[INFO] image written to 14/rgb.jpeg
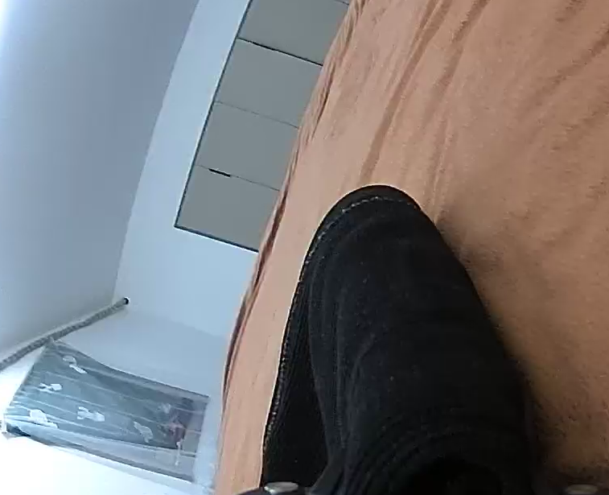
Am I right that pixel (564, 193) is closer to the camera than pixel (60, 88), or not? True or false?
true

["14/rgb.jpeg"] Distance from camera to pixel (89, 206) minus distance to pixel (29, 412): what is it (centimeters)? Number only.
66

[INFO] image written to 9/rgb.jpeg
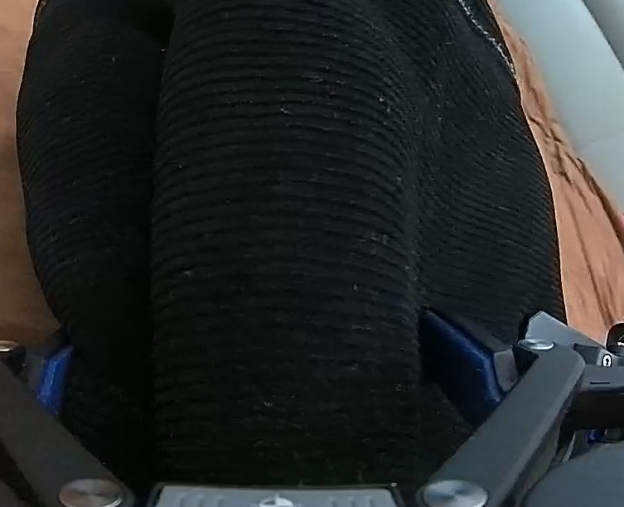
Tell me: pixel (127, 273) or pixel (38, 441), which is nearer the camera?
pixel (38, 441)

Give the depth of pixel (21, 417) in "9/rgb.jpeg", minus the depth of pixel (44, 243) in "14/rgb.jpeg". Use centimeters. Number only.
-313

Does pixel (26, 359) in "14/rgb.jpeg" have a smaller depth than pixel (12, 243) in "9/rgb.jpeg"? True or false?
false

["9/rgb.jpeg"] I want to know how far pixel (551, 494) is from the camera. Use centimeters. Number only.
7

